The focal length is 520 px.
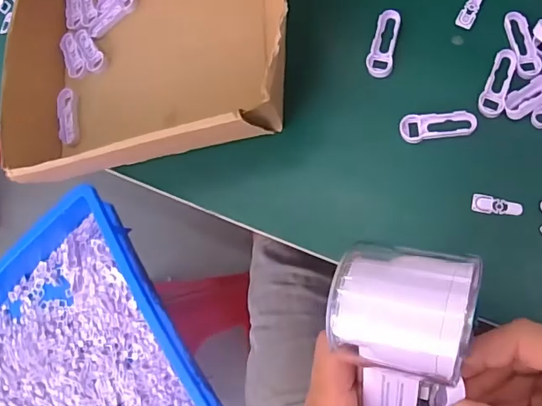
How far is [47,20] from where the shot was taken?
1.381 ft

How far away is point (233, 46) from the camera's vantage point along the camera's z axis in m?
0.383

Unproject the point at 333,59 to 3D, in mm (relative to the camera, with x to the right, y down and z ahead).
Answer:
(43, -106, 369)

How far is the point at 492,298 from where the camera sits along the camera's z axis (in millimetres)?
318

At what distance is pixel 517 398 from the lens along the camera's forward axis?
0.238 meters

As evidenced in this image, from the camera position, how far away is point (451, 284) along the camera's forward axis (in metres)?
0.196

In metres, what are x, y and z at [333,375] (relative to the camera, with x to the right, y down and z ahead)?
(0.029, 0.084, 0.241)

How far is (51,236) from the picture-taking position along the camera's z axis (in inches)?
27.26

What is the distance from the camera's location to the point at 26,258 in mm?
711

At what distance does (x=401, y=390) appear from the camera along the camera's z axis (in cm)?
22.4

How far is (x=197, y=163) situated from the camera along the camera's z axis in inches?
15.55
